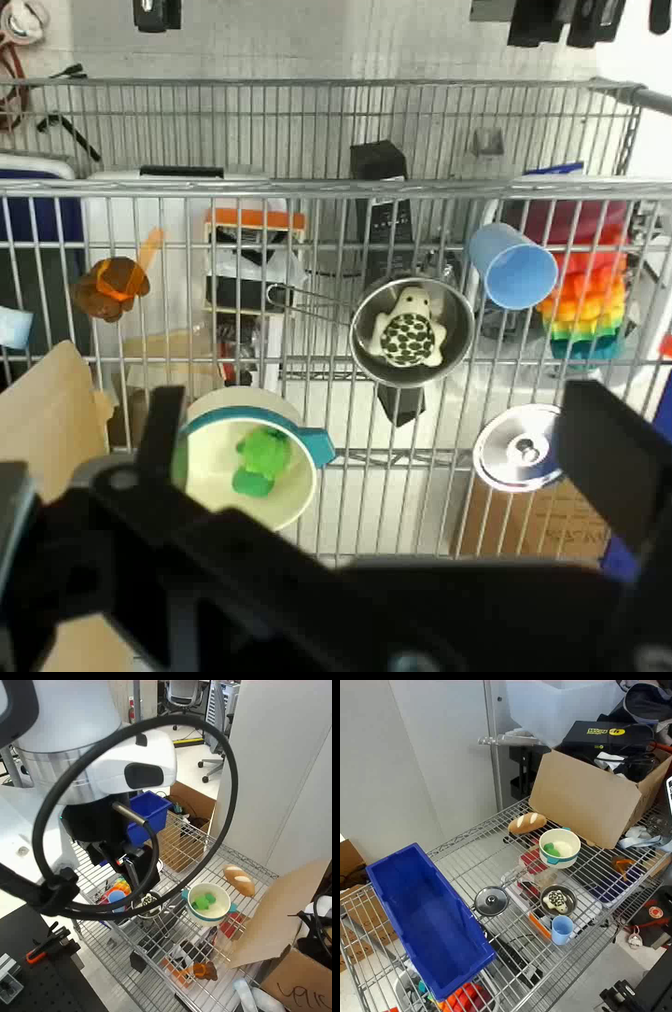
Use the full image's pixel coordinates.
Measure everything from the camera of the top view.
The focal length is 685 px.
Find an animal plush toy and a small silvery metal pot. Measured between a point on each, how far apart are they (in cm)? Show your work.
Animal plush toy: at (411, 334), depth ≈ 57.0 cm
Small silvery metal pot: at (463, 327), depth ≈ 56.3 cm
Gap across the image ≈ 4.2 cm
Depth gap = 57.0 - 56.3 = 0.7 cm
Total distance = √(gap across the image² + depth gap²) = √(4.2² + 0.7²) = 4.3 cm
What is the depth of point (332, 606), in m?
0.078
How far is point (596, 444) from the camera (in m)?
0.145
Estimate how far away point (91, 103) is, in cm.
117.5
